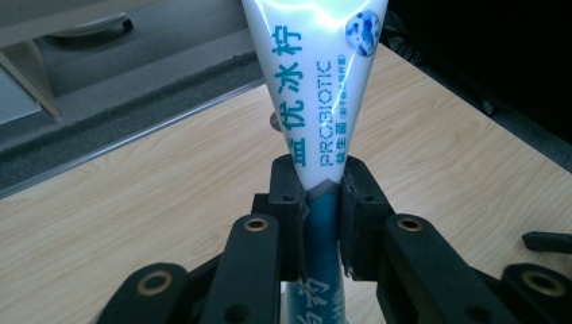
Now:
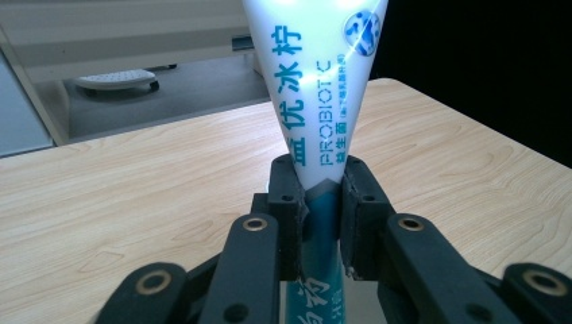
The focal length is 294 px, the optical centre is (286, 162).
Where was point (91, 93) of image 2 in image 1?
[62, 42]
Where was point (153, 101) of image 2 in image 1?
[130, 45]
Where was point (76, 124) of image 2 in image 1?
[56, 80]
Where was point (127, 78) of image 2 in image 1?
[96, 21]
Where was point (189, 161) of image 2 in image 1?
[189, 173]
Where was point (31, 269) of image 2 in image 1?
[90, 291]
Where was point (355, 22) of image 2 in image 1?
moved
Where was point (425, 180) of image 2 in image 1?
[396, 170]
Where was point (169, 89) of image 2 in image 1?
[144, 27]
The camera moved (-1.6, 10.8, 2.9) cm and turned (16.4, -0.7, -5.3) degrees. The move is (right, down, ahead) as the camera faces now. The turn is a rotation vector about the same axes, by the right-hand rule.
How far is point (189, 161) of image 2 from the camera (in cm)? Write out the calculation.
In image 1: (189, 173)
Lens distortion: small
Without the rotation = (189, 173) rotated by (-16.4, 0.7, 5.3) degrees = (184, 251)
Parallax in y = 251 − 161 = 90 px
Pixels from centre = 251 − 162 = 89 px
Depth = (focal length × move down − pixels from centre × move ahead) / parallax = (294 × 10.8 − 89 × 2.9) / 90 = (3175.2 − 258.1) / 90 = 2917.1 / 90 = 32.4 cm
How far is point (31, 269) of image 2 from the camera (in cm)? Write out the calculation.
In image 1: (90, 291)
Lens distortion: small
Without the rotation = (90, 291) rotated by (-16.4, 0.7, 5.3) degrees = (43, 383)
Parallax in y = 383 − 269 = 114 px
Pixels from centre = 383 − 162 = 221 px
Depth = (focal length × move down − pixels from centre × move ahead) / parallax = (294 × 10.8 − 221 × 2.9) / 114 = (3175.2 − 640.9) / 114 = 2534.3 / 114 = 22.2 cm
